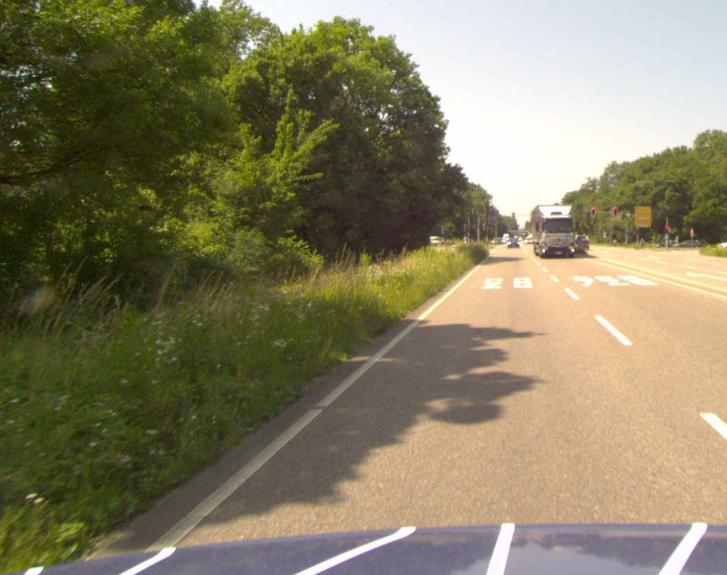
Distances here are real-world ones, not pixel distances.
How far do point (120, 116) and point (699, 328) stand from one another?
13397 millimetres

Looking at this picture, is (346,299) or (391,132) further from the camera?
(391,132)

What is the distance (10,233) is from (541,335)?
41.8ft

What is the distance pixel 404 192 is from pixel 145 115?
71.0 feet

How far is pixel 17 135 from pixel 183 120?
131 inches

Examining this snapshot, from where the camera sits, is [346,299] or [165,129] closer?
[346,299]

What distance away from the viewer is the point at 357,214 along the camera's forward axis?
129 ft

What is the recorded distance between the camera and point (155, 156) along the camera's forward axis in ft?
53.4

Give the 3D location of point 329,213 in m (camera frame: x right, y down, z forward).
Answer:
(-1.64, -4.61, 36.16)

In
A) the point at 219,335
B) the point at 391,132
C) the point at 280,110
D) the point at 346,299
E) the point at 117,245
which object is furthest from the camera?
the point at 391,132

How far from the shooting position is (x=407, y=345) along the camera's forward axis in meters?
9.26

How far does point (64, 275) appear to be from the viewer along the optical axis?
71.5 ft

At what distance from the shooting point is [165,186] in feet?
52.3

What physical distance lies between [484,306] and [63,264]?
1436 centimetres

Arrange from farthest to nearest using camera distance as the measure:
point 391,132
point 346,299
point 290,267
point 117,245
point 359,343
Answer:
point 391,132 → point 290,267 → point 117,245 → point 346,299 → point 359,343

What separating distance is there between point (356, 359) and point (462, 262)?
19.5 m

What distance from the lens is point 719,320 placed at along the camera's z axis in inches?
374

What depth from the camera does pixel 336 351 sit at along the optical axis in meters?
8.58

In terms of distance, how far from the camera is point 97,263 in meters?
21.9

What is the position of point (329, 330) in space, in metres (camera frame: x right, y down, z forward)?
(-0.39, 0.62, 8.93)

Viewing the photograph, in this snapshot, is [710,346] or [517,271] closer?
[710,346]

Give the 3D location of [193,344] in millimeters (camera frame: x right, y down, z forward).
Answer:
(-1543, 532, 6223)

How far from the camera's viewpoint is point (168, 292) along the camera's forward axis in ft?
60.3
